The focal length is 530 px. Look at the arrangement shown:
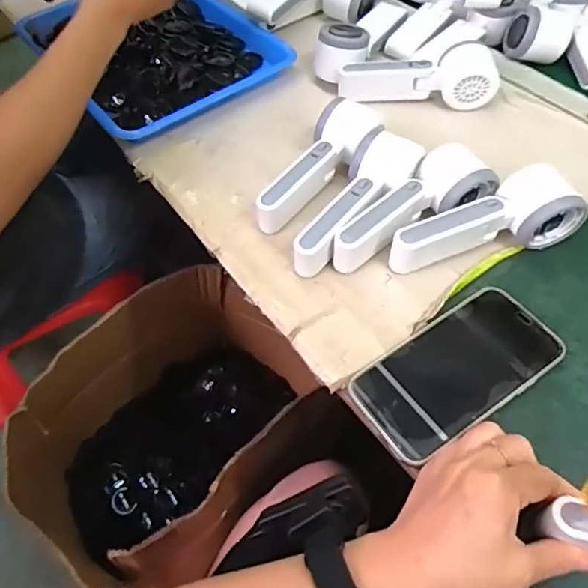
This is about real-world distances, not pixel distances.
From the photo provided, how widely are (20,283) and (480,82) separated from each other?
574 mm

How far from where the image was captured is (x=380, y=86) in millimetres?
598

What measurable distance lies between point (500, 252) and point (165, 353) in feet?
2.093

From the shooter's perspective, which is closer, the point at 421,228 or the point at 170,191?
the point at 421,228

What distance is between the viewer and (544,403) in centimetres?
42.0

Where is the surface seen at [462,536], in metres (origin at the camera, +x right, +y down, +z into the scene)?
(0.093, 0.135, 0.321)

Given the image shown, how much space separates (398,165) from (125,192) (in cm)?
48.0

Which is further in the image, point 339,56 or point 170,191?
point 339,56

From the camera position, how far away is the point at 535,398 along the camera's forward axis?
421mm

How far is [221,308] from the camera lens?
0.945 metres

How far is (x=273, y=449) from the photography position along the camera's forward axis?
0.703 meters

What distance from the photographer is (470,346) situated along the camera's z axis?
1.428 feet

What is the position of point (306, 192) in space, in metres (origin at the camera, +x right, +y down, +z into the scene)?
(0.011, -0.099, 0.506)

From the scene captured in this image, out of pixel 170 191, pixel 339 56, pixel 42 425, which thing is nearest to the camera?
pixel 170 191

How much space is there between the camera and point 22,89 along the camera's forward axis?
38.9 cm

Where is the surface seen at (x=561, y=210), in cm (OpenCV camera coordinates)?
(21.9, -7.1, 45.7)

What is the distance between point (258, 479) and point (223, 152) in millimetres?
416

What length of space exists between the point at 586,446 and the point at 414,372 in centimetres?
12.3

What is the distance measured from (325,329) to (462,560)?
0.187 metres

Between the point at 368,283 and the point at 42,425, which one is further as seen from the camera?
the point at 42,425

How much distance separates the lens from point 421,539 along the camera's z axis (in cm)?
32.8

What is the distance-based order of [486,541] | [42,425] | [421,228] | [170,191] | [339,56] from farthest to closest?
[42,425], [339,56], [170,191], [421,228], [486,541]

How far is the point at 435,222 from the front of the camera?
18.02 inches
